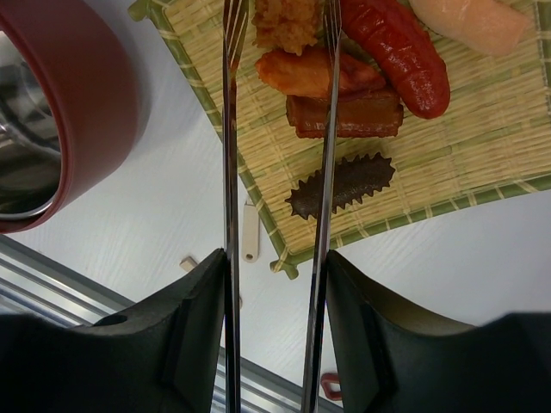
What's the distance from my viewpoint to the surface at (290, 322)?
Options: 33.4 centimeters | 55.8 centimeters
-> 33.4 centimeters
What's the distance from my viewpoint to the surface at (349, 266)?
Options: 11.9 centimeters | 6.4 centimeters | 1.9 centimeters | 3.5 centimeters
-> 11.9 centimeters
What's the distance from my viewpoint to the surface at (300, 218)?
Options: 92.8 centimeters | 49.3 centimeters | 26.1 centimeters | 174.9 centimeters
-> 26.1 centimeters
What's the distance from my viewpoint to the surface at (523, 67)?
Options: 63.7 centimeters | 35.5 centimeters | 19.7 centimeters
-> 19.7 centimeters
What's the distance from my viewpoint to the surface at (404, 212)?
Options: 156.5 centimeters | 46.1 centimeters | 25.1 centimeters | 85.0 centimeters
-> 25.1 centimeters
